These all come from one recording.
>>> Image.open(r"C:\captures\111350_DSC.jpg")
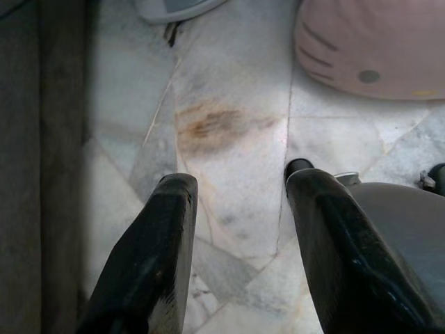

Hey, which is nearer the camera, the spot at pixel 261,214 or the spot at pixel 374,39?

spot at pixel 374,39

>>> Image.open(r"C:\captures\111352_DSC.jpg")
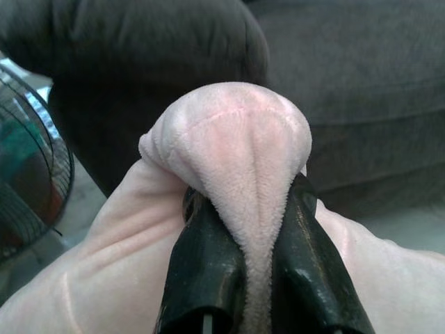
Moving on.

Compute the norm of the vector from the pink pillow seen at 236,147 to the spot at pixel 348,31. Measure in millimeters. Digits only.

402

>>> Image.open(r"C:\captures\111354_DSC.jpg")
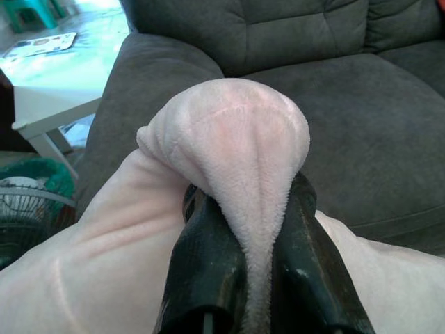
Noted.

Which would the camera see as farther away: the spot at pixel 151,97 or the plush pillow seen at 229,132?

spot at pixel 151,97

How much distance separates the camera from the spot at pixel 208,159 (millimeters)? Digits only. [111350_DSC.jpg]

663

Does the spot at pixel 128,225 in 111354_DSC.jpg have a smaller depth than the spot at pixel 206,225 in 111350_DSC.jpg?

Yep

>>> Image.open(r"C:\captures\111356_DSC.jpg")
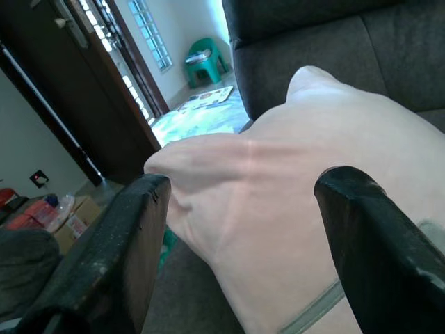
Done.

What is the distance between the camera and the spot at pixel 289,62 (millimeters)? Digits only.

556

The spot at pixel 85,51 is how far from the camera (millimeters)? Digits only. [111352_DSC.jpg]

238

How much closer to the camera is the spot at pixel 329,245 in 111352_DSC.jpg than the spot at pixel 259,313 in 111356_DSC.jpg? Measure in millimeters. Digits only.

156

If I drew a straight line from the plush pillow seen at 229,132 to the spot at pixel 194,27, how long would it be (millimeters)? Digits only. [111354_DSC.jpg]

710

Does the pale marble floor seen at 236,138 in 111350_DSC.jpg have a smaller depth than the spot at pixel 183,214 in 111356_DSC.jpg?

Nope

